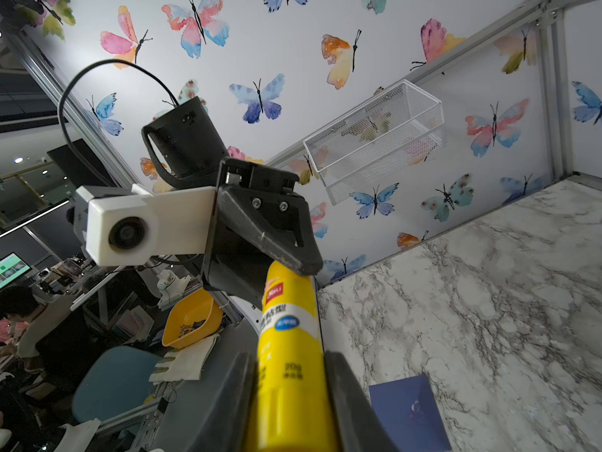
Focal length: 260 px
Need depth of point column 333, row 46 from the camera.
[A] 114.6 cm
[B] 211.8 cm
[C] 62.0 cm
C

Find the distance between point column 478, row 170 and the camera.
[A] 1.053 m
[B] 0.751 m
B

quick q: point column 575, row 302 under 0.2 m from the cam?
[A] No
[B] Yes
A

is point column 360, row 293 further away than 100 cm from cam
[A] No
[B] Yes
A

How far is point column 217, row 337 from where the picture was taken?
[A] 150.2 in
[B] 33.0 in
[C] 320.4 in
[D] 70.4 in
B

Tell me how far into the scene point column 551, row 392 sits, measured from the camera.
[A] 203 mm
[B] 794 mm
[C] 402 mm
C

